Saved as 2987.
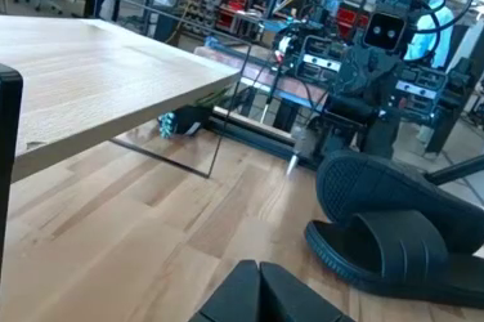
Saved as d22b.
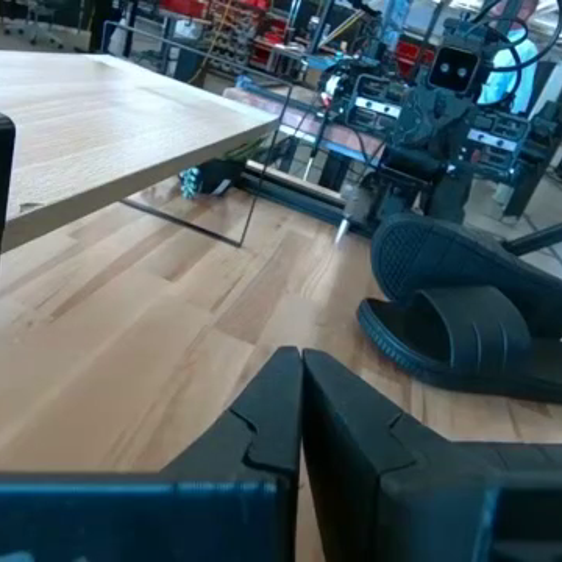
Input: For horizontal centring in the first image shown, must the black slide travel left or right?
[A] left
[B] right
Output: [A] left
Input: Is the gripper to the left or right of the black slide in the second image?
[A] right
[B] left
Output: [B] left
